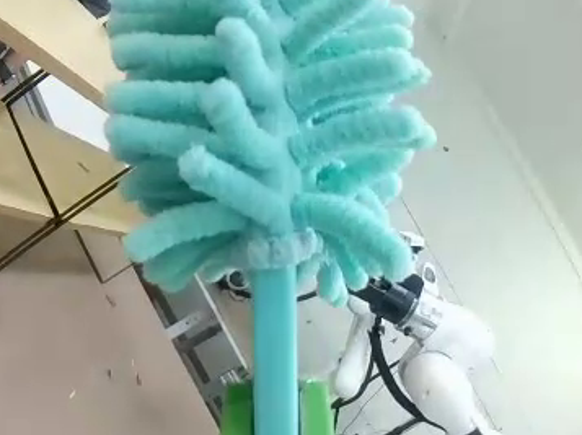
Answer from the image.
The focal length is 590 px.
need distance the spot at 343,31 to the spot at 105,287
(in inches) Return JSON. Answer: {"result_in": 43.6}
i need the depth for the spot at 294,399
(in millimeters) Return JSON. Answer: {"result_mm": 121}
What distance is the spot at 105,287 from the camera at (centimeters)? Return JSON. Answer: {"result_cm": 114.7}
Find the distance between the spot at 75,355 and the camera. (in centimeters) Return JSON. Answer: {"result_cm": 89.1}
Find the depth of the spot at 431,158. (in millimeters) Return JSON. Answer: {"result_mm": 3624}
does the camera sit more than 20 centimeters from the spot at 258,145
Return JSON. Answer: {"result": false}
